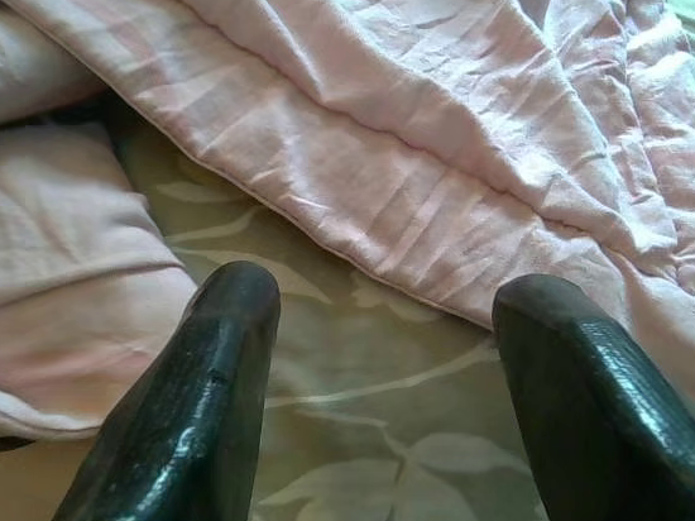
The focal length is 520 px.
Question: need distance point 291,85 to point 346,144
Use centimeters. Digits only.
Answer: 3.2

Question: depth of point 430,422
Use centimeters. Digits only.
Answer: 17.1

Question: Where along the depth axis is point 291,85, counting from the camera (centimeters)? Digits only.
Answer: 19.4

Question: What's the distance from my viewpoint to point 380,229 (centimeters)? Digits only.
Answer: 18.0

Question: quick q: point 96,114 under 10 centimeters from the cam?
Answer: no

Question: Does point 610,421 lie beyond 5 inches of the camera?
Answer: no

